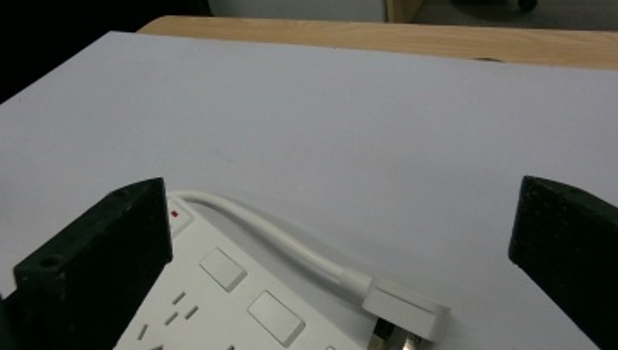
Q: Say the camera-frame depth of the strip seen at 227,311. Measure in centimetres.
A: Approximately 18.8 cm.
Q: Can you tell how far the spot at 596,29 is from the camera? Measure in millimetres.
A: The camera is 1269 mm from the spot at 596,29.
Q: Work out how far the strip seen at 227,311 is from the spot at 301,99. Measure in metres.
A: approx 0.211 m
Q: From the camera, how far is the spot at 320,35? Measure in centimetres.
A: The camera is 46.0 cm from the spot at 320,35.
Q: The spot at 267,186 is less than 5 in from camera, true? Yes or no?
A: No.
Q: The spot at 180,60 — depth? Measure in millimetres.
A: I'd say 454 mm.
